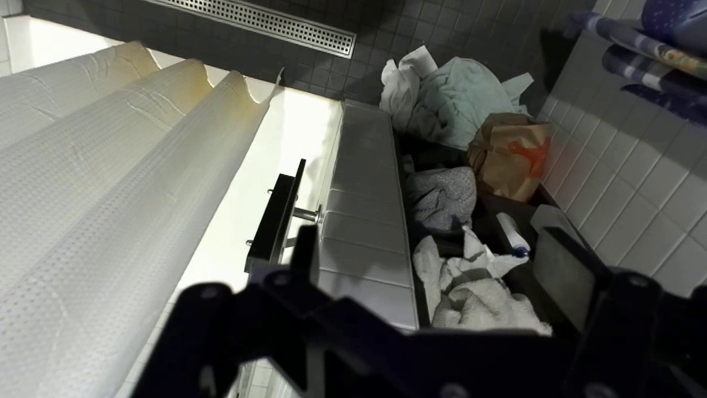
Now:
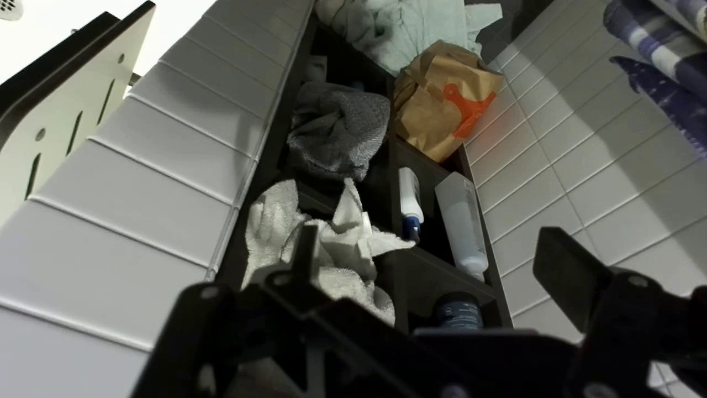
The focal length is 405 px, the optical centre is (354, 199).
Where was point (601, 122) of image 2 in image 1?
[641, 131]
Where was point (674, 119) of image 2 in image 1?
[678, 114]
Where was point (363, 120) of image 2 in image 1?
[458, 187]
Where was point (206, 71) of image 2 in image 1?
[357, 187]
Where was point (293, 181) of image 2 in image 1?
[430, 236]
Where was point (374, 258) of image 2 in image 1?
[502, 278]
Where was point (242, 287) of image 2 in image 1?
[426, 304]
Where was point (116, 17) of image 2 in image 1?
[290, 176]
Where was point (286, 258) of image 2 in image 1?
[444, 285]
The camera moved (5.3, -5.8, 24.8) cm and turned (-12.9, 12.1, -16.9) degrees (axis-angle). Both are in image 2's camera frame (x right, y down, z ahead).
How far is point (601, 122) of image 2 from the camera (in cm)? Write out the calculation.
In image 1: (641, 131)
Lens distortion: small
With the camera's turn undone = (641, 131) rotated by (12.9, -12.1, 16.9) degrees = (556, 117)
Disparity in x = 556 - 601 = -45 px
Pixels from centre = 556 - 354 = 202 px
Depth = (focal length * move right - pixels from centre * move ahead) / disparity = (405 * 5.3 - 202 * 24.8) / (-45) = (2146.5 - 5009.6) / (-45) = -2863.1 / (-45) = 63.6 cm
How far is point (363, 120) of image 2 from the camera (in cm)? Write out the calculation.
In image 1: (458, 187)
Lens distortion: small
With the camera's turn undone = (458, 187) rotated by (12.9, -12.1, 16.9) degrees = (385, 115)
Disparity in x = 385 - 363 = 22 px
Pixels from centre = 385 - 354 = 31 px
Depth = (focal length * move right - pixels from centre * move ahead) / disparity = (405 * 5.3 - 31 * 24.8) / 22 = (2146.5 - 768.8) / 22 = 1377.7 / 22 = 62.6 cm
